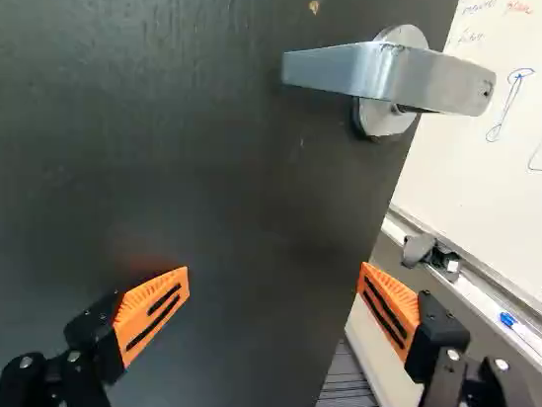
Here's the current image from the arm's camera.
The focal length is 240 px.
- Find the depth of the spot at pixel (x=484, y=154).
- approx. 53.9 cm
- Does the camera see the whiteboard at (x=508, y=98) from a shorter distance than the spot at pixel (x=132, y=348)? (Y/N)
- N
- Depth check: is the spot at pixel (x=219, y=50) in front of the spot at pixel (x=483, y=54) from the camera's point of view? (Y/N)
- Y
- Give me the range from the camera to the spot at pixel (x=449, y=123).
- approx. 63.0 cm
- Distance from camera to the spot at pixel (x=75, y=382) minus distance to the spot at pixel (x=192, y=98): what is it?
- approx. -5.2 cm
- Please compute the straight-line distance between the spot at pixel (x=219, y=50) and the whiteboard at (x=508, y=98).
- approx. 64.7 cm
